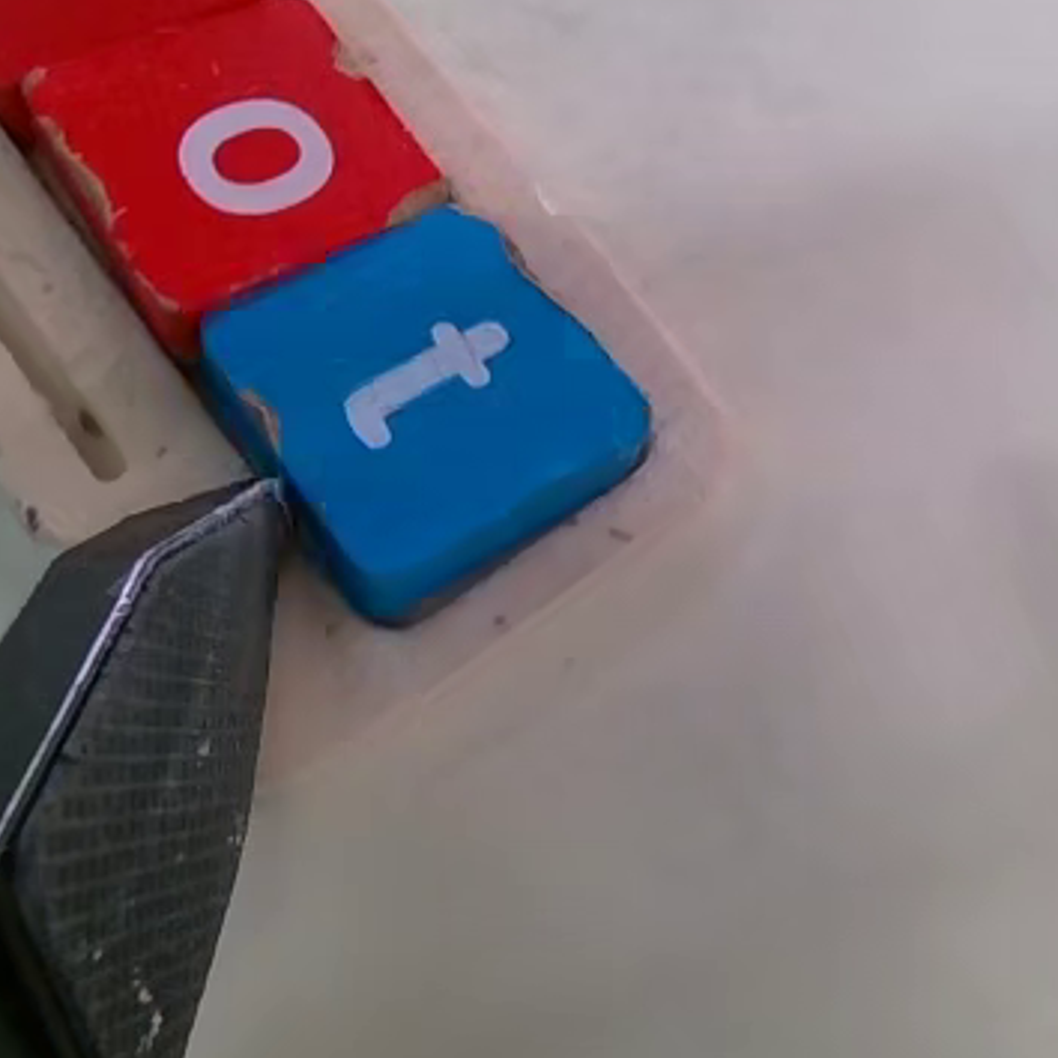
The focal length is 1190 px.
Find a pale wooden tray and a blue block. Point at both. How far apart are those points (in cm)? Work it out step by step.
Pale wooden tray: at (79, 410), depth ~ 11.0 cm
Blue block: at (443, 410), depth ~ 10.7 cm
Offset in the image plane ~ 3.5 cm
Depth offset = 11.0 - 10.7 = 0.3 cm
Total distance = sqrt(offset in the image plane**2 + depth offset**2) = sqrt(3.5**2 + 0.3**2) = 3.5 cm
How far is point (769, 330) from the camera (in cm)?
13.0
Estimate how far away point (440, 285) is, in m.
0.11
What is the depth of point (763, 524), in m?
0.12
